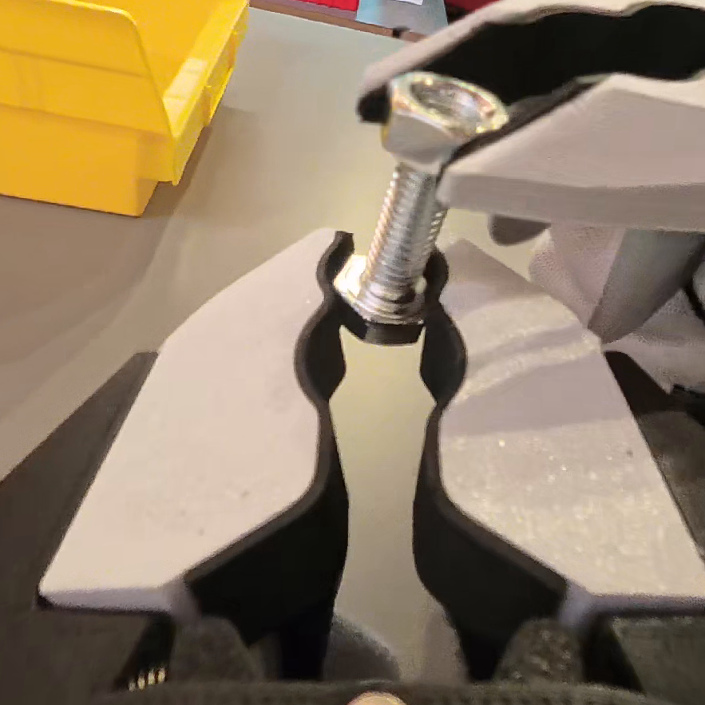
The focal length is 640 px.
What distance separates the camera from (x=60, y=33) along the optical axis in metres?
0.234

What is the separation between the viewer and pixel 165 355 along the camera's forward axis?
94 mm

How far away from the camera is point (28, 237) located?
28.8 centimetres

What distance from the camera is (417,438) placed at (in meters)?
0.248

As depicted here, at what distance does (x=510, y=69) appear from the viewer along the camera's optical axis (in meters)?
0.099

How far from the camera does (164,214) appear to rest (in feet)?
1.038

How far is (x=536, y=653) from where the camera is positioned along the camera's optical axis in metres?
0.060

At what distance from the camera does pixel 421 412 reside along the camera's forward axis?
25.7cm

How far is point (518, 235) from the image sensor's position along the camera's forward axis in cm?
15.0

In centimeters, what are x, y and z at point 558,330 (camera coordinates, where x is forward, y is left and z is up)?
(9.6, -3.2, 0.4)
